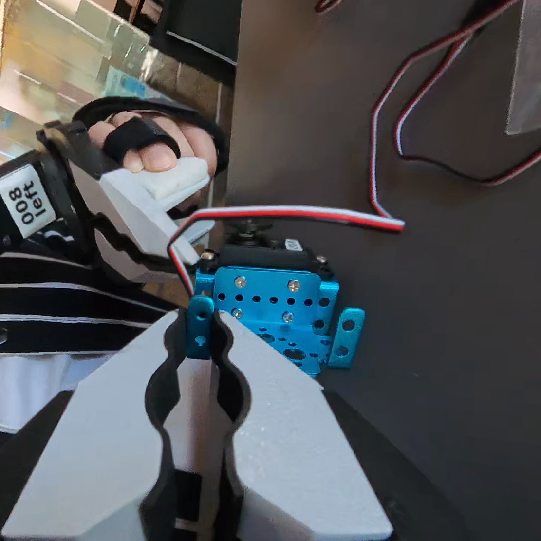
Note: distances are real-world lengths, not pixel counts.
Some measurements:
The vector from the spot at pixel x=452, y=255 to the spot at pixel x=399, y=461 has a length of 3 in.
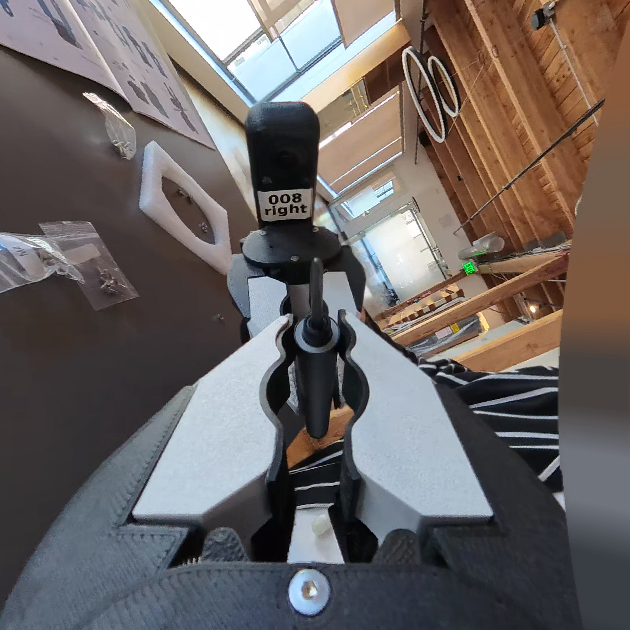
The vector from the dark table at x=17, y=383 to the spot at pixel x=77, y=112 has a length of 11 in.
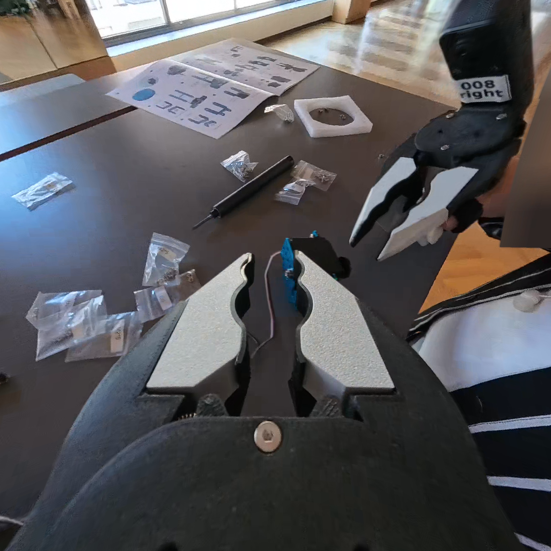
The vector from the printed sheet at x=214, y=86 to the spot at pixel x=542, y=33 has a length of 264 in.
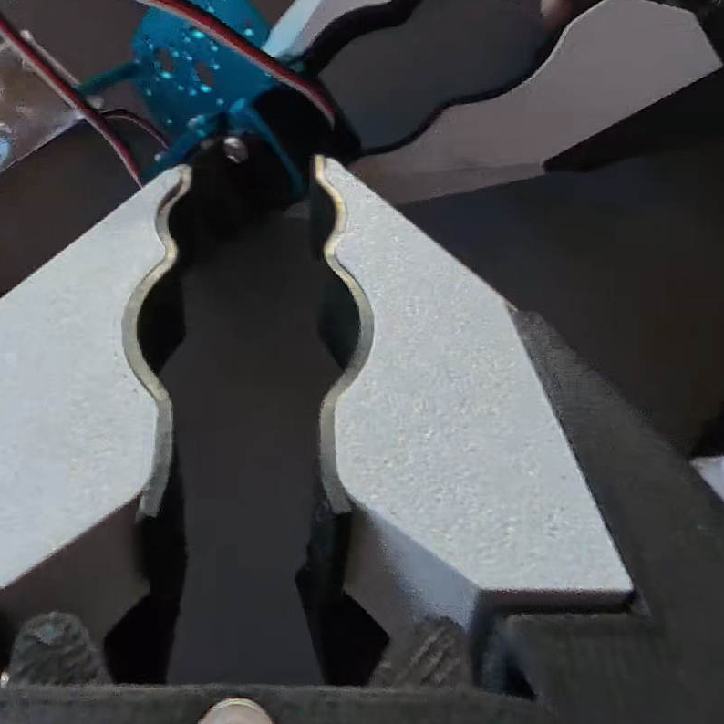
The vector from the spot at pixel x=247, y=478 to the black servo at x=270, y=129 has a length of 3 in.
